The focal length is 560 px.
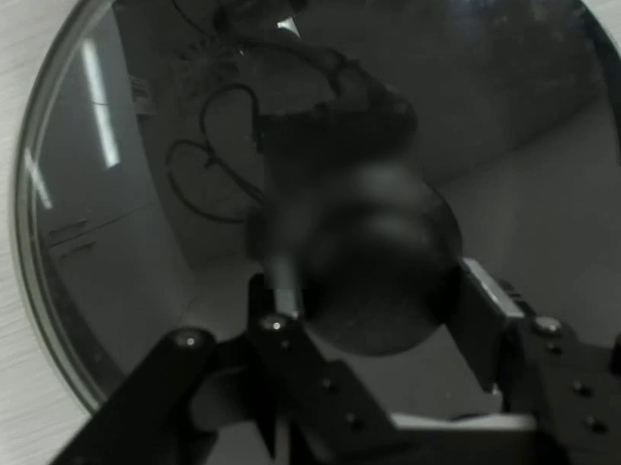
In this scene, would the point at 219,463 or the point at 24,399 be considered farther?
the point at 24,399

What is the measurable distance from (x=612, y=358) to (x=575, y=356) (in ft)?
0.05

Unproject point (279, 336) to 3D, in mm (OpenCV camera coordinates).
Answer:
(-7, 22, 121)

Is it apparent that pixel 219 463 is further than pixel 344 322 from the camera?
Yes

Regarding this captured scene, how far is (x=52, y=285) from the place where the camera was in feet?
0.70

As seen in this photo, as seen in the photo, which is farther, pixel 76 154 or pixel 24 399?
pixel 24 399

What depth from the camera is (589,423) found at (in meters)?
0.09

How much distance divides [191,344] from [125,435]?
2.7cm

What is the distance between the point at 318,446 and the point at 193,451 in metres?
0.04

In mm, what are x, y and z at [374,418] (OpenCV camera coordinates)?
(10, 30, 91)

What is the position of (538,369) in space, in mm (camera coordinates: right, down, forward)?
(42, 26, 108)

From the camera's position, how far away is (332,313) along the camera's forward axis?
0.527 feet

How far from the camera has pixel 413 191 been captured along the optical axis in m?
0.17

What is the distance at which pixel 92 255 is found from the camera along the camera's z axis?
0.720 feet

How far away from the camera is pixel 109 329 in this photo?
0.22 meters

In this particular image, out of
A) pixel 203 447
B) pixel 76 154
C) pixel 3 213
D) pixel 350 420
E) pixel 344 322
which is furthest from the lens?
pixel 3 213

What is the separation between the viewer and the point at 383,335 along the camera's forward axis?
16.1cm

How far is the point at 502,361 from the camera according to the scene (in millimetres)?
138

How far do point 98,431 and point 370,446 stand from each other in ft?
0.14

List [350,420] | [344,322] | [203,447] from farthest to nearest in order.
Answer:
[344,322], [203,447], [350,420]

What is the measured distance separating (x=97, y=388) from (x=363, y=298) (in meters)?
0.12

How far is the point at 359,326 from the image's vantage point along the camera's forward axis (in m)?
0.16
